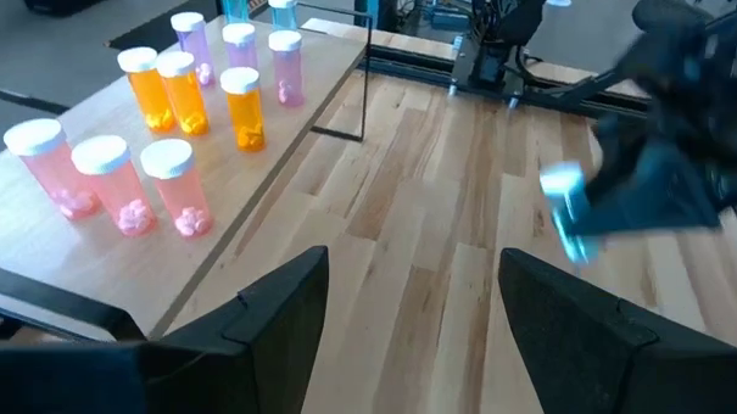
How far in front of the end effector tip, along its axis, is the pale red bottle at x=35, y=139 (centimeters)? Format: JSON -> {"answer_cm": 11.6}
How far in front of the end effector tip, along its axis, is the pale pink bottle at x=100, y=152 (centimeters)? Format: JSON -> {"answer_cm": 11.0}
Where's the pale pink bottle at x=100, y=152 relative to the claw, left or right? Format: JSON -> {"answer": "left"}
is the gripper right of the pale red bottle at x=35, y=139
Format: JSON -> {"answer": true}
